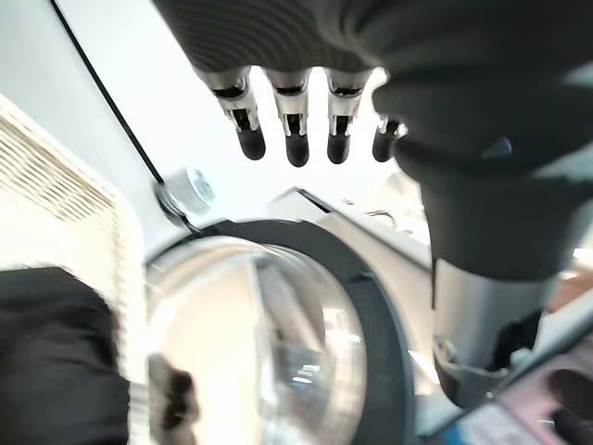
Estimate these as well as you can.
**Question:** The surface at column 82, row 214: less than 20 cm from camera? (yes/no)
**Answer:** no

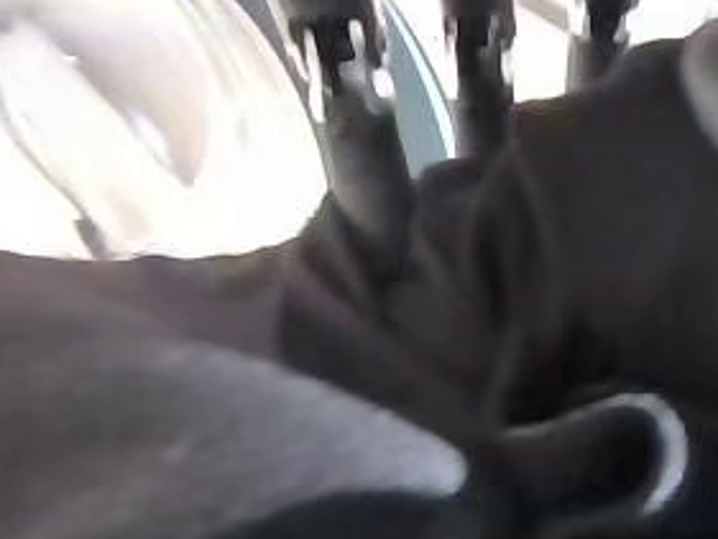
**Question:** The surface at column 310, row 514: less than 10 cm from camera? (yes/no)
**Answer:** yes

